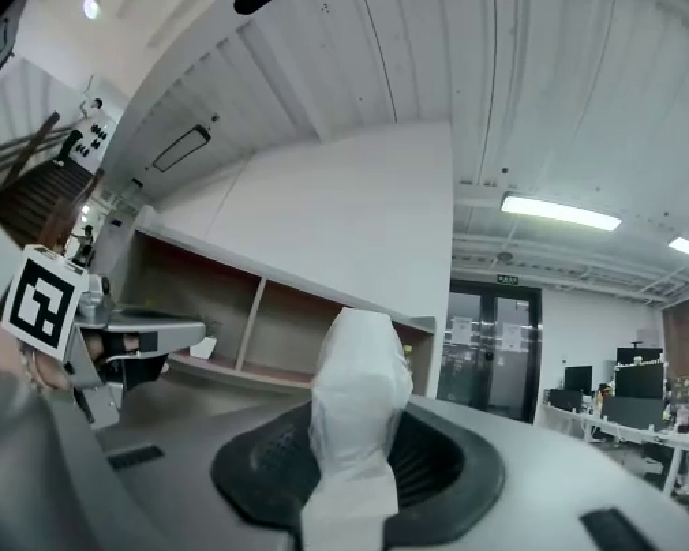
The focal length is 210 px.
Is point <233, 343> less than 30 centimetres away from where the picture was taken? no
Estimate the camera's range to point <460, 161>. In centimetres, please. approximately 160.6 centimetres
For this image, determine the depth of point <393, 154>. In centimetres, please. approximately 130.1 centimetres
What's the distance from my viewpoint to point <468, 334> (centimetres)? approximately 293.5 centimetres
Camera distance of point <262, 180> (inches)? approximately 69.0 inches
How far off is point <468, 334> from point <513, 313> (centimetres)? approximately 88.3 centimetres
